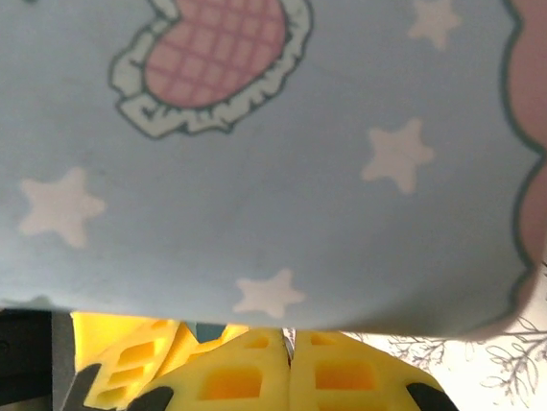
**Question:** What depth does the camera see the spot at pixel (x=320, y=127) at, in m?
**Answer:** Maybe 0.037 meters.

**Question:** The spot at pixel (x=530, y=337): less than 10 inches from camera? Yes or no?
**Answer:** Yes.

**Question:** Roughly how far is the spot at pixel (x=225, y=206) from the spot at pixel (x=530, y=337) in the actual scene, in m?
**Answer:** Straight line: 0.104 meters.

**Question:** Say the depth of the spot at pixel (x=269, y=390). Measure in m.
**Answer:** It's about 0.063 meters away.

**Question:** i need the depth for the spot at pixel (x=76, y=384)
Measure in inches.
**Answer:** 4.1 inches or so.

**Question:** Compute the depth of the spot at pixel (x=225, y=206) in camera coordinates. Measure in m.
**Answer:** Roughly 0.039 meters from the viewpoint.

